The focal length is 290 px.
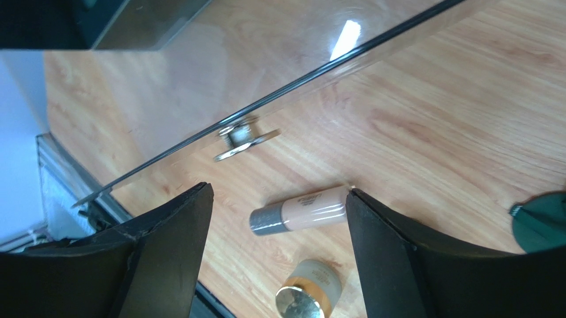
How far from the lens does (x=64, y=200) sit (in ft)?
2.10

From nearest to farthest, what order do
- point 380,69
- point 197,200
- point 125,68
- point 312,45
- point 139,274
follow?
point 139,274 < point 197,200 < point 380,69 < point 312,45 < point 125,68

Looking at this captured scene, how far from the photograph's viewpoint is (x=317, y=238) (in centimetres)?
30.4

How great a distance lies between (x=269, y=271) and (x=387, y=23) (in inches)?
11.74

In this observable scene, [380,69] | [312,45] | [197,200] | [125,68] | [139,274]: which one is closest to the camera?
[139,274]

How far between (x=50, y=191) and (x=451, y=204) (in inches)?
32.08

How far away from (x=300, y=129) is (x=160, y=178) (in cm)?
25.3

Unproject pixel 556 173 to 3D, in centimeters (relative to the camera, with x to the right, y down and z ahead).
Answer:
(18.2, 1.0, 18.6)

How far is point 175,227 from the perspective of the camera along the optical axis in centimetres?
10.0

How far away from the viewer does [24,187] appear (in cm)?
67.0

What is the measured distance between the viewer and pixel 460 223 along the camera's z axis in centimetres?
22.5

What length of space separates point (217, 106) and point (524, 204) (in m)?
0.29

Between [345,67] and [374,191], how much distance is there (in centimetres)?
11.2

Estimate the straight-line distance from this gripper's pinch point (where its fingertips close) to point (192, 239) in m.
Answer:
0.05

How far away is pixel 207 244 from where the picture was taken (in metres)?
0.41

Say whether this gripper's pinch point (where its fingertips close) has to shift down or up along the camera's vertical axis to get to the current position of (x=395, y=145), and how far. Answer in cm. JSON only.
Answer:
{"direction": "up", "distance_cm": 2.7}

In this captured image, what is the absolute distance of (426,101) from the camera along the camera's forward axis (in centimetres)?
21.2

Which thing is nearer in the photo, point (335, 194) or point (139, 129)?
point (335, 194)

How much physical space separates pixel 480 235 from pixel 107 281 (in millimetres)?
253

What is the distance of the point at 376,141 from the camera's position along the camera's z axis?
0.24 meters

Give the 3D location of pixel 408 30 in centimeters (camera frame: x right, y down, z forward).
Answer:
(9.4, -9.3, 20.5)

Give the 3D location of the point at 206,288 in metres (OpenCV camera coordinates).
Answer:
(-0.114, 0.204, 0.445)

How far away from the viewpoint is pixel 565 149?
0.590 feet

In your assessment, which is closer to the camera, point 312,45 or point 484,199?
point 484,199

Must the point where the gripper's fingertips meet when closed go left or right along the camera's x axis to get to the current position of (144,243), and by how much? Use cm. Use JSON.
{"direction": "left", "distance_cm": 3.6}

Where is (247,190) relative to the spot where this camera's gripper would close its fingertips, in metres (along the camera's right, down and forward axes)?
(-0.037, 0.021, 0.186)

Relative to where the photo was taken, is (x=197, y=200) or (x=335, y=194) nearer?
(x=197, y=200)
